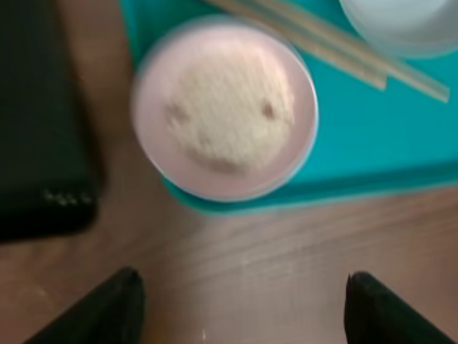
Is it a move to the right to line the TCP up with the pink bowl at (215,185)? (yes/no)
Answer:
no
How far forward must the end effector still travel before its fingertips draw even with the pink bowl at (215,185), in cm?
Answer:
18.6 cm
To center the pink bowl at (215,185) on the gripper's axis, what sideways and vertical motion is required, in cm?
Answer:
2.2 cm to the left and 8.8 cm down
